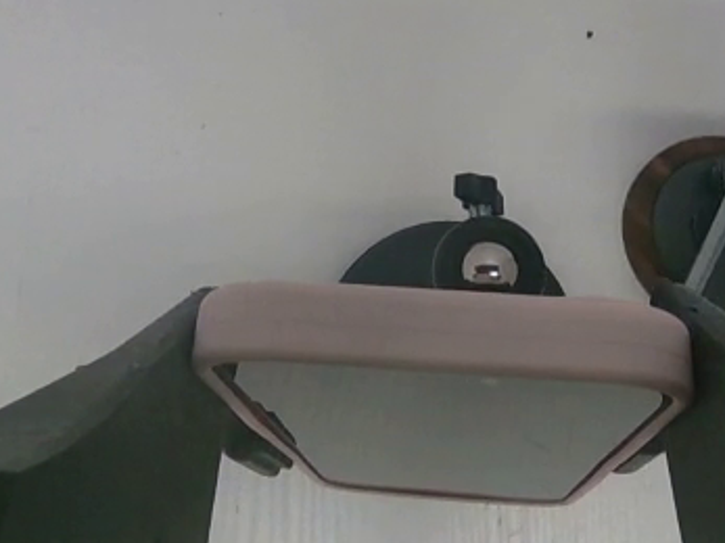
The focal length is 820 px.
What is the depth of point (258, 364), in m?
0.117
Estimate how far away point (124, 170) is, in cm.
37.3
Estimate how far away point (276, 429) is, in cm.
15.4
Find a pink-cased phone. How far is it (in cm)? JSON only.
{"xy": [393, 389], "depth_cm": 12.5}
